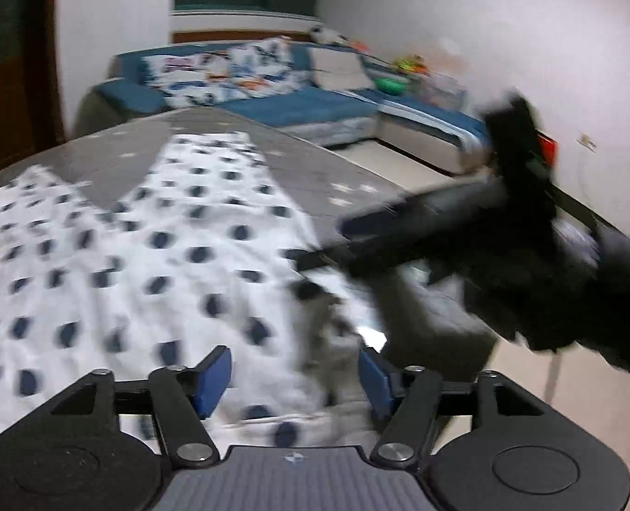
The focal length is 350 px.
I'm checking: the spot at column 132, row 204 further than 20cm from the camera?

Yes

The spot at column 226, row 18 and the spot at column 193, row 264: which of them is farther from the lens?

Looks like the spot at column 226, row 18.

depth of the spot at column 514, row 398
Give it in centimetres. No need to be exact.

Roughly 8cm from the viewpoint.

Is the spot at column 40, row 56 further back in the scene than the spot at column 54, row 452?

Yes

Could you work out the distance between the spot at column 226, row 18 and the spot at column 514, row 398 in centimetres? No need to be exact.

324cm or so.

If I'm looking through this camera, how far away is the spot at column 378, row 108 in centimetres? No need to be exact.

That's 247cm.

